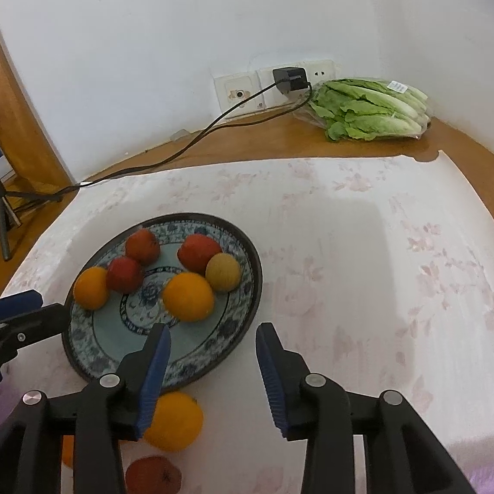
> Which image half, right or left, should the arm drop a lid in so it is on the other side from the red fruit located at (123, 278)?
right
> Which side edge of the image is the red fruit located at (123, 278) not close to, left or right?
right
